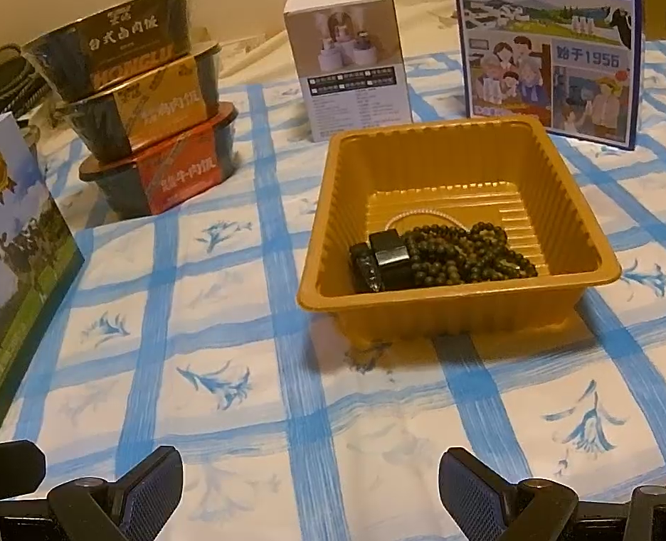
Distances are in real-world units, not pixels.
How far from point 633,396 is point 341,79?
1.640ft

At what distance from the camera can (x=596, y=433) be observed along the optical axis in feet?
0.95

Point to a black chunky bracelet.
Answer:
[388,261]

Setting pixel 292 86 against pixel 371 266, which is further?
pixel 292 86

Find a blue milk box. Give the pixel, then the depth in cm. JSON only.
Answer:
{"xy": [548, 30], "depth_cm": 53.9}

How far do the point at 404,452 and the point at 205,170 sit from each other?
452 mm

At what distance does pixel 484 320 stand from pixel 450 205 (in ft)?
0.60

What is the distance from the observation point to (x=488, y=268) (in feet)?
1.34

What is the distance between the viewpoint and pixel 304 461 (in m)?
0.31

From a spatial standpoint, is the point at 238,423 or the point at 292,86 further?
the point at 292,86

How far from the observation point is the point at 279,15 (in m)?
1.32

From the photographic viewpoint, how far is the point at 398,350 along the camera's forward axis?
1.231 feet

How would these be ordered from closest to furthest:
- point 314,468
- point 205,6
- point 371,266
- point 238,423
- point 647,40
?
point 314,468 → point 238,423 → point 371,266 → point 647,40 → point 205,6

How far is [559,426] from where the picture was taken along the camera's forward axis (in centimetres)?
29.8

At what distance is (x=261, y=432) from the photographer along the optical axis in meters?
0.34

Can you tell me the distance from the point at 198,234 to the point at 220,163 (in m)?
0.13

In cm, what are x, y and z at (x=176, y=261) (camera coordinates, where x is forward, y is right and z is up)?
(53.1, -15.9, 1.1)

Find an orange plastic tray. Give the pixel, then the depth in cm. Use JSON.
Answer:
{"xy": [455, 293], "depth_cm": 32.5}

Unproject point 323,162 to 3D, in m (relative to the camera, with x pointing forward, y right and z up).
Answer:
(0.637, -0.011, 0.131)

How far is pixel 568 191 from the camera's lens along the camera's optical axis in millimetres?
389
